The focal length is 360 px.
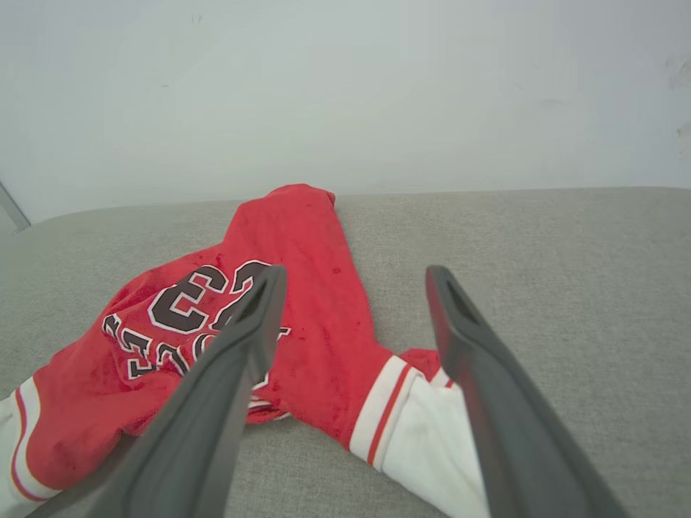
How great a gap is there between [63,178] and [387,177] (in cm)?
76.8

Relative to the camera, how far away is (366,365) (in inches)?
8.24

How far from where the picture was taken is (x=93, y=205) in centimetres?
85.1

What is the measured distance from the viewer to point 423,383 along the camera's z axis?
0.639 feet

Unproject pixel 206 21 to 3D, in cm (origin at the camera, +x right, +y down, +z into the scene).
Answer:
(-22.6, -38.7, 55.9)

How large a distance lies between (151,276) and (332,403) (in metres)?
0.232

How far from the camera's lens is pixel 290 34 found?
1.787ft

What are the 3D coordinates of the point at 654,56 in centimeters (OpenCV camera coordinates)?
(42.9, -28.1, 45.6)

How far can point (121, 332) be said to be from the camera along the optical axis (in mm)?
258

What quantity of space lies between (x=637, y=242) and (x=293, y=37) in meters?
0.539

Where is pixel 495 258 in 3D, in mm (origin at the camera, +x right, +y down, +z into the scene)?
(140, -1, 325)

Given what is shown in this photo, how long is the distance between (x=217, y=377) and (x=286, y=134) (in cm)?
62.8

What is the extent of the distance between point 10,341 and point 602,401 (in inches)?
19.93

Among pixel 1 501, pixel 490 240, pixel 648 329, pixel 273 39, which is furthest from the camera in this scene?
pixel 273 39

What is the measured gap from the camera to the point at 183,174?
2.435 feet

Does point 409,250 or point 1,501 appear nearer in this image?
point 1,501

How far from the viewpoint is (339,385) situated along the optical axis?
8.01 inches

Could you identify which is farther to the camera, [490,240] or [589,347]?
[490,240]

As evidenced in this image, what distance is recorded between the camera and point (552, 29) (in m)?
0.469

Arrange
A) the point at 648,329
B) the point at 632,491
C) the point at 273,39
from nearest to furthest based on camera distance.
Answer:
the point at 632,491 → the point at 648,329 → the point at 273,39

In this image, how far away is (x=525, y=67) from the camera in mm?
502

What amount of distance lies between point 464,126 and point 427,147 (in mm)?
68
